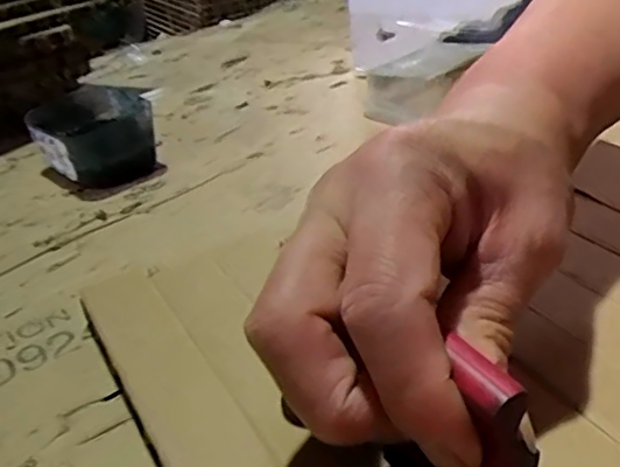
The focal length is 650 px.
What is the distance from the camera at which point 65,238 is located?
0.34 meters

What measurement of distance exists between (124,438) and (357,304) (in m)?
0.11

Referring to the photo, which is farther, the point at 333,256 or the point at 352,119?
the point at 352,119

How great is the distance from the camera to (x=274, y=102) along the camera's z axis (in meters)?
0.51

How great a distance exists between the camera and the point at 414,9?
0.49 m

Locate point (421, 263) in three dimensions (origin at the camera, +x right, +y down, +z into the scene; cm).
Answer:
(2.7, 0.7, 15.8)

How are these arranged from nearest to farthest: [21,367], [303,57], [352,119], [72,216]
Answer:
[21,367] < [72,216] < [352,119] < [303,57]

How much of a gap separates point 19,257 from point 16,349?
7.6 centimetres

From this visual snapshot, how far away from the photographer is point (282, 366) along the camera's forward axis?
0.16 meters

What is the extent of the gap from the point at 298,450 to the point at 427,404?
57 mm

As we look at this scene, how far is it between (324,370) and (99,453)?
3.97 inches

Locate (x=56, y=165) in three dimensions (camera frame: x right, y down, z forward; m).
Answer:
(-0.156, -0.042, 0.401)

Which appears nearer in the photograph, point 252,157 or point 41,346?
point 41,346

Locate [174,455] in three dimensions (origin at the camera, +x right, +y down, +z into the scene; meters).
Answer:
(-0.042, 0.069, 0.201)

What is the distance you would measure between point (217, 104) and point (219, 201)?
175 mm

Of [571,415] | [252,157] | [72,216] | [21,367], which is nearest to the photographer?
[571,415]

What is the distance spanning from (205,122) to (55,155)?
4.93 inches

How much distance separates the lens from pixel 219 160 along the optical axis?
0.42m

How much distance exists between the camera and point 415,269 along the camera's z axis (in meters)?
0.16

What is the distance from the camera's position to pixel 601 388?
0.21 meters

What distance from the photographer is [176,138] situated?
0.46 m

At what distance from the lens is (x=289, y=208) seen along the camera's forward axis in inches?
14.03

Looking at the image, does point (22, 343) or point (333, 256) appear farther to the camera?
point (22, 343)
